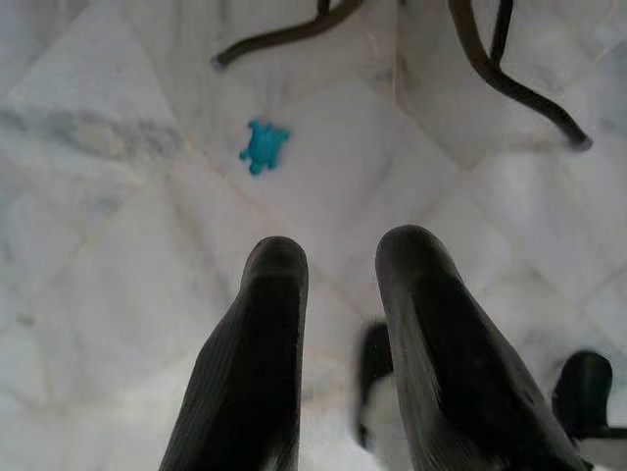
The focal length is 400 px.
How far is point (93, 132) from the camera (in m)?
0.728
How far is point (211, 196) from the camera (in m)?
0.699
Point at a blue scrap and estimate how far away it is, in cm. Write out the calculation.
Position in the image: (263, 145)
Opposite edges: (250, 173), (272, 123)
Size in pixels = sqrt((272 - 250)^2 + (173 - 123)^2) = 55 px
True size ≈ 9.2 cm
Distance = focal length * true size / size in pixels = 400 * 9.2 / 55 = 66.9 cm
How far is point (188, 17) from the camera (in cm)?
72.7
